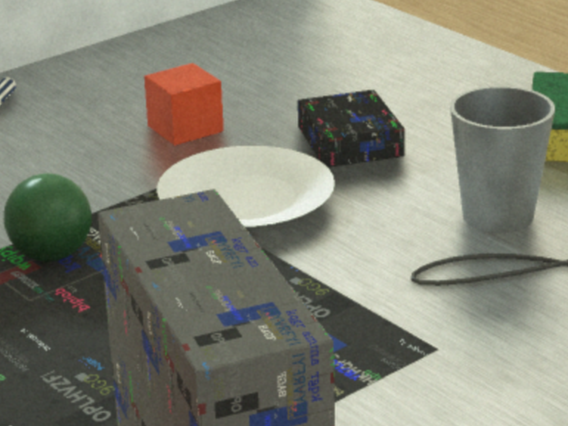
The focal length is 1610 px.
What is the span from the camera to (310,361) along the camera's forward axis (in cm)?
70.0

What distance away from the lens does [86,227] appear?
120.3 centimetres

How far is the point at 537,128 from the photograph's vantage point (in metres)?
1.20

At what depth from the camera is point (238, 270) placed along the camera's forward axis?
29.71 inches

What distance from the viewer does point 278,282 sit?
29.30 inches

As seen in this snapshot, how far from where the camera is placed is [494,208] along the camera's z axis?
1.23 metres

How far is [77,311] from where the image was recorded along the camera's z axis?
1155 mm

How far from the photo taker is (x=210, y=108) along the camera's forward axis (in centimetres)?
140.0
